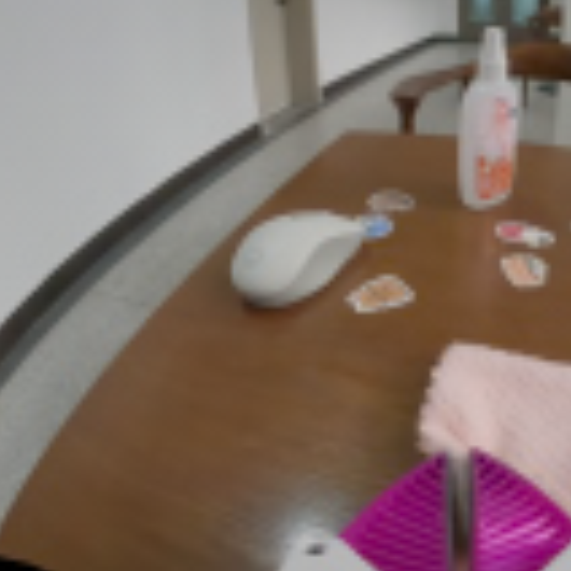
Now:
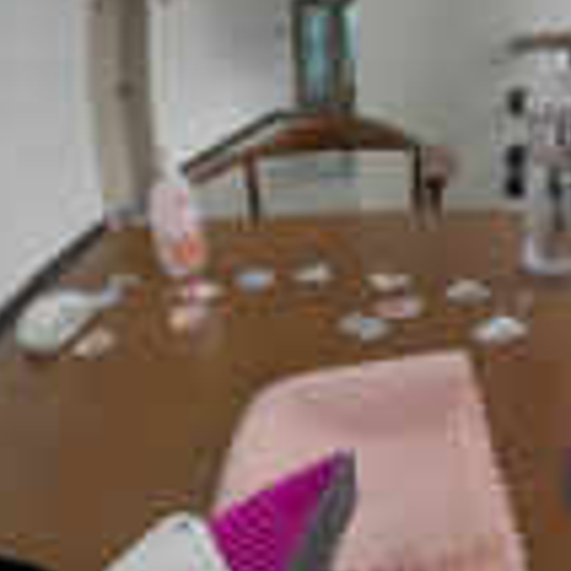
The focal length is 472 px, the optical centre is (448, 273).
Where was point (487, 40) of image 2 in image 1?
out of view
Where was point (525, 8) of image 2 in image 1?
out of view
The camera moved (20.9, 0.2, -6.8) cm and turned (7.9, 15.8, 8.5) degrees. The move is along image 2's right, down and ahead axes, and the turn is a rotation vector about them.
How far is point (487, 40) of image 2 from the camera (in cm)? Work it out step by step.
In image 1: out of view, so can't triangulate
Depth ~ 133.7 cm
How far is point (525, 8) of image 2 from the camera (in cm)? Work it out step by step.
In image 1: out of view, so can't triangulate
Depth ~ 132.2 cm
